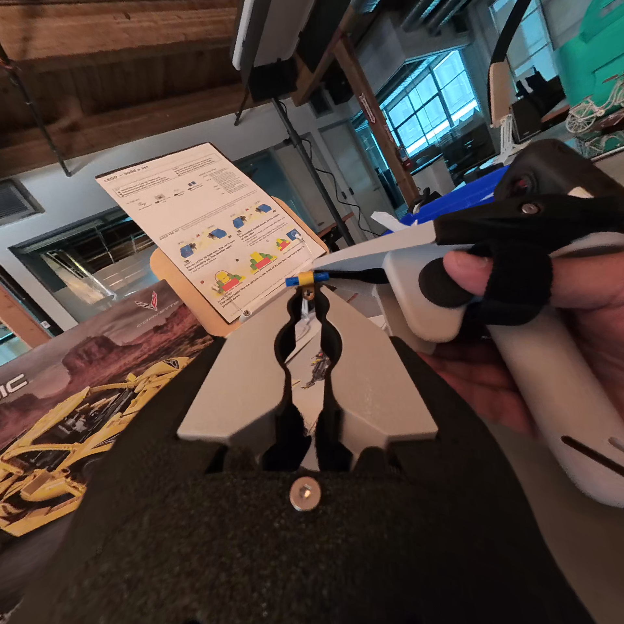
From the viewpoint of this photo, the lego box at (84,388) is 0.35 metres away.
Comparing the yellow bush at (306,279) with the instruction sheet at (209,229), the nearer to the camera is the yellow bush.
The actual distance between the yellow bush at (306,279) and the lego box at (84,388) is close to 0.39 metres.
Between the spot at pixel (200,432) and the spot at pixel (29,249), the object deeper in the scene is the spot at pixel (29,249).
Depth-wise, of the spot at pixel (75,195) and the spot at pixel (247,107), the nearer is the spot at pixel (75,195).
